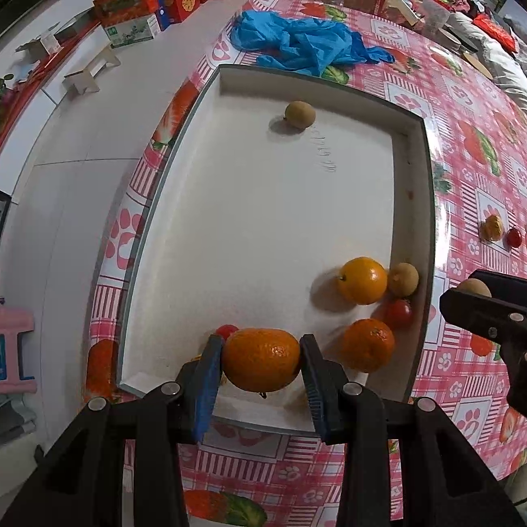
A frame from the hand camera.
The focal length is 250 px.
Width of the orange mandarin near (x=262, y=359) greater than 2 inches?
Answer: No
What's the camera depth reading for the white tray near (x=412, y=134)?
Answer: 8 inches
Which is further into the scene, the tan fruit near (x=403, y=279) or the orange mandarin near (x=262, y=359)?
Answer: The tan fruit
